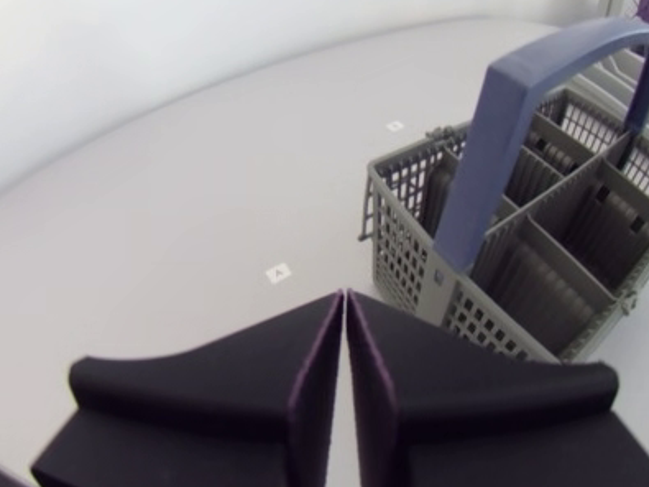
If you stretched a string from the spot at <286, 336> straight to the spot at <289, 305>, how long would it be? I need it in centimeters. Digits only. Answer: 22
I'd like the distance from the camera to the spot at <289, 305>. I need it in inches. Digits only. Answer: 11
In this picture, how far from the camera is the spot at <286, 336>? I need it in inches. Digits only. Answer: 3
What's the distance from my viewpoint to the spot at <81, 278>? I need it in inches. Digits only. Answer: 12
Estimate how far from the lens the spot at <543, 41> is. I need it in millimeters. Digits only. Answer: 98
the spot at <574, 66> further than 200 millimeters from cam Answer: no
